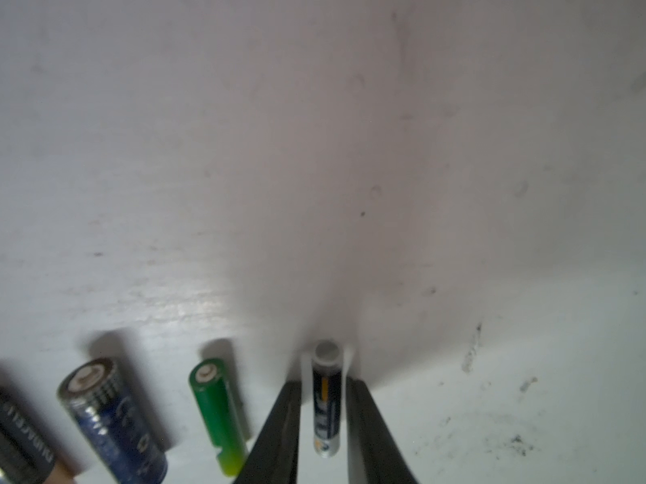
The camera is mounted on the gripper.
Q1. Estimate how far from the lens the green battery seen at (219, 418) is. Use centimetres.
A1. 8.2

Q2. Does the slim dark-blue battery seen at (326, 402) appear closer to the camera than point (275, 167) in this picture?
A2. Nope

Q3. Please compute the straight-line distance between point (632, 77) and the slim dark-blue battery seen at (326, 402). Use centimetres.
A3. 11.0

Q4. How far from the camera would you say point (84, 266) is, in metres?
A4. 0.068

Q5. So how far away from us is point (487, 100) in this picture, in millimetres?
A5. 62

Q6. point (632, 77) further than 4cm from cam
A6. Yep

